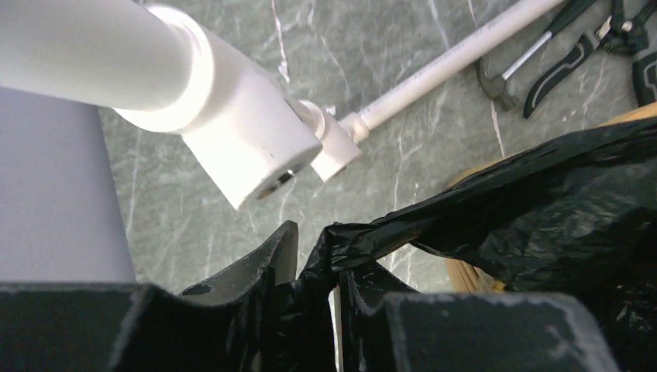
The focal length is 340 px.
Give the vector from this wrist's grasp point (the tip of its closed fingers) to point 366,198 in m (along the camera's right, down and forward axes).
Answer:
(0.054, -0.005, 0.256)

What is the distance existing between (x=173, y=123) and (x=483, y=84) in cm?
36.2

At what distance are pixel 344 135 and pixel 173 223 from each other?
12.24 inches

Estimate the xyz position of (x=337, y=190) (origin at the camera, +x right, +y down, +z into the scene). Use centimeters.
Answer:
(1.2, 0.3, 41.1)

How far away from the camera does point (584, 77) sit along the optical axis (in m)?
0.357

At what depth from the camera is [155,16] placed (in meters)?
0.078

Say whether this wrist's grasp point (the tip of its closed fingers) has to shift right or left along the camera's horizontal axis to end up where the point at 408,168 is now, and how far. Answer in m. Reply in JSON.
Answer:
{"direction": "right", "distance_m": 0.102}

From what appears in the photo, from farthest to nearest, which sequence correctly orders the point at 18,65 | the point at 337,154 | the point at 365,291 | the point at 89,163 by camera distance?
the point at 89,163, the point at 337,154, the point at 365,291, the point at 18,65

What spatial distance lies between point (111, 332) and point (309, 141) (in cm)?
8.5

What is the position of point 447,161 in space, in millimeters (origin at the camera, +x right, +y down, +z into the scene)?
(139, -31, 387)

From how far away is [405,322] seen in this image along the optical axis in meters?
0.033

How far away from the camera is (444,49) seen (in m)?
0.381

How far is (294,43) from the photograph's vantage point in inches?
16.21

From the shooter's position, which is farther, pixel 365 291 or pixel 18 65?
pixel 365 291

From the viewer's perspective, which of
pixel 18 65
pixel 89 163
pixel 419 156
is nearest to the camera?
pixel 18 65

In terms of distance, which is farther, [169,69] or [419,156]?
[419,156]

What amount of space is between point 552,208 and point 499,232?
0.026 m

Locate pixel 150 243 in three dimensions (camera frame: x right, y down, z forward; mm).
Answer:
(-246, 77, 462)

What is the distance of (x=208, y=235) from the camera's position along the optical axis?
1.462 ft

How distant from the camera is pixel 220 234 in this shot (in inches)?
17.42

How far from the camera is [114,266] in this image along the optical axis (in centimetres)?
46.0

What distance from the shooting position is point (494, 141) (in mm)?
376

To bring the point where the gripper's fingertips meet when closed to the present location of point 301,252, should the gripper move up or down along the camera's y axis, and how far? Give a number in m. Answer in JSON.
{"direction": "down", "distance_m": 0.063}

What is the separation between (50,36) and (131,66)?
1.7cm

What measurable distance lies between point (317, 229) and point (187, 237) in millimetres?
181

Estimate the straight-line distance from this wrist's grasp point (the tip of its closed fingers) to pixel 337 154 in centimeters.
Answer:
10.8

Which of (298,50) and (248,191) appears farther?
(298,50)
